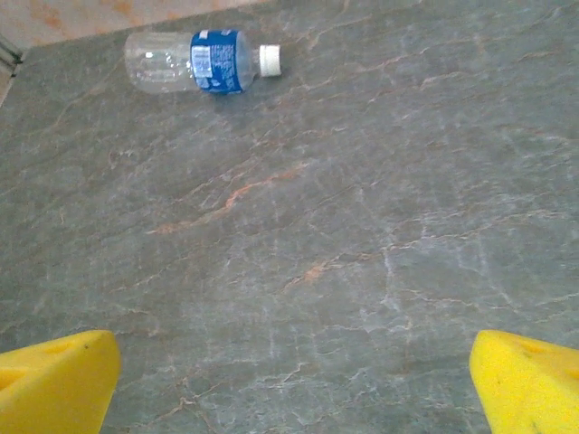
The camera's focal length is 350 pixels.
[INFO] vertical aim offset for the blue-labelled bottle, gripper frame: 6 cm up
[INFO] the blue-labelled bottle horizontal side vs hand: Left
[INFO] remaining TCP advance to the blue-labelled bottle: 32 cm
